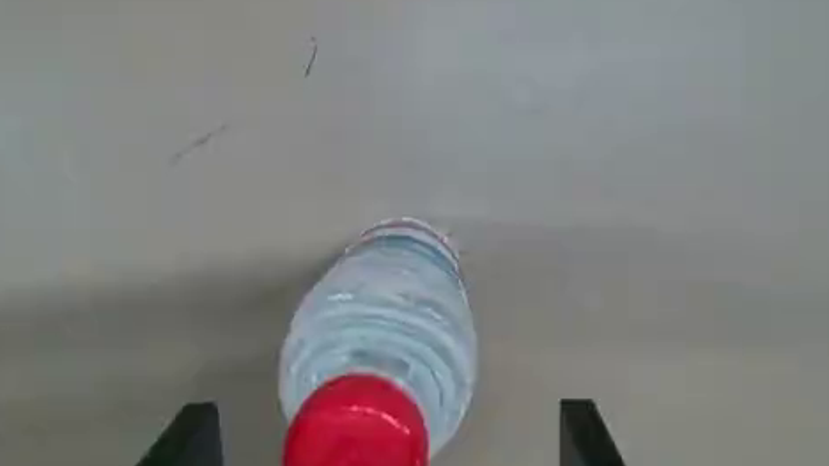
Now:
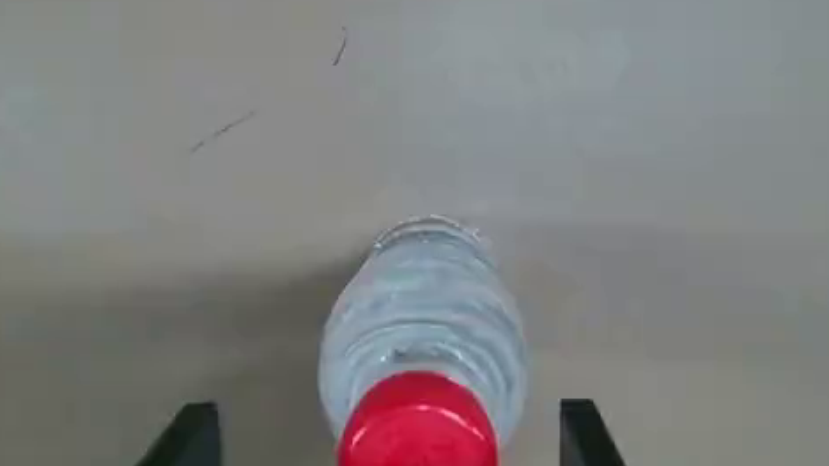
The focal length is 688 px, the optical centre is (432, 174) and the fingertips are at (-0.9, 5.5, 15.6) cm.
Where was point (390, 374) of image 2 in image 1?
[333, 378]
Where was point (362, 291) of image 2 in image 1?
[318, 298]
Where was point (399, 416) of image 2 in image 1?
[335, 417]
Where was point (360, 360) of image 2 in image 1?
[316, 363]
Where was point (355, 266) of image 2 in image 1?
[323, 271]
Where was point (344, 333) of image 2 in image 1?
[299, 338]
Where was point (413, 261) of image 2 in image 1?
[370, 268]
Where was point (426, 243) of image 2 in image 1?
[385, 249]
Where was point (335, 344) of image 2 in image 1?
[292, 349]
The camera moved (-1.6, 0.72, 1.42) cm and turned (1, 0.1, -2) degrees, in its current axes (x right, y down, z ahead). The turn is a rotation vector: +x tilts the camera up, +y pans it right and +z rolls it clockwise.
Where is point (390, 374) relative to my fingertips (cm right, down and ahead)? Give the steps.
Same point in image 1: (333, 378)
Lens distortion: small
Without the rotation = (333, 378) rotated by (-1, -0.1, 2) degrees = (324, 388)
Shift in x = 324 - 390 = -66 px
Pixels from centre = 324 - 432 = -108 px
Depth = (focal length × move right - pixels from centre × move ahead) / shift = (688 × (-1.6) - (-108) × 1.42) / (-66) = (-1100.8 - (-153.36)) / (-66) = -947.44 / (-66) = 14.4 cm
Right of the camera = (x - centre x) × depth / focal length = (390 - 432) × 14.4 / 688 = -0.9 cm
Down from the camera = (y - centre y) × depth / focal length = (374 - 174) × 14.4 / 688 = 4.2 cm
From the fingertips = (right, down, depth) - fingertips = (-0.9, 4.2, 14.4) - (-0.9, 5.5, 15.6) = (0.0, -1.3, -1.2) cm
Would the fingertips close on that exact spot? maybe
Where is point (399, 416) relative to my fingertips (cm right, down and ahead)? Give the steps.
Same point in image 1: (335, 417)
Lens distortion: small
Without the rotation = (335, 417) rotated by (-1, -0.1, 2) degrees = (324, 427)
Shift in x = 324 - 399 = -75 px
Pixels from centre = 324 - 432 = -108 px
Depth = (focal length × move right - pixels from centre × move ahead) / shift = (688 × (-1.6) - (-108) × 1.42) / (-75) = (-1100.8 - (-153.36)) / (-75) = -947.44 / (-75) = 12.6 cm
Right of the camera = (x - centre x) × depth / focal length = (399 - 432) × 12.6 / 688 = -0.6 cm
Down from the camera = (y - centre y) × depth / focal length = (416 - 174) × 12.6 / 688 = 4.4 cm
From the fingertips = (right, down, depth) - fingertips = (-0.6, 4.4, 12.6) - (-0.9, 5.5, 15.6) = (0.3, -1.1, -3.0) cm
Would the fingertips close on that exact spot? maybe
